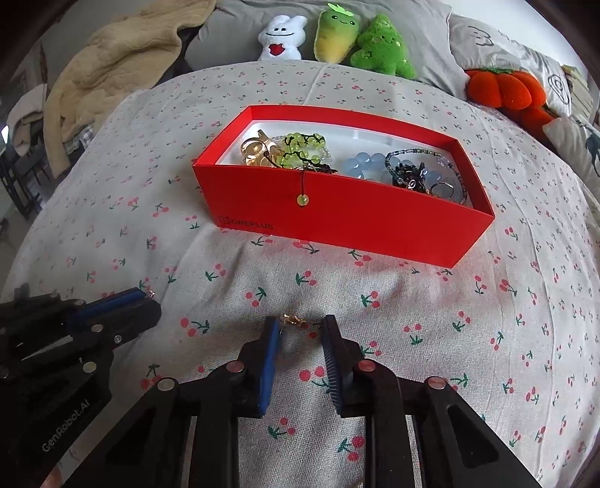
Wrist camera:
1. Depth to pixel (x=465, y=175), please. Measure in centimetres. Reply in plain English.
I'd say 12.4 cm.
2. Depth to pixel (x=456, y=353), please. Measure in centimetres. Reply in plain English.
I'd say 10.2 cm.
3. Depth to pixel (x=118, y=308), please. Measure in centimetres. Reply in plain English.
I'd say 9.5 cm.
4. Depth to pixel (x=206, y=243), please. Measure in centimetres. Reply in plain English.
I'd say 14.9 cm.
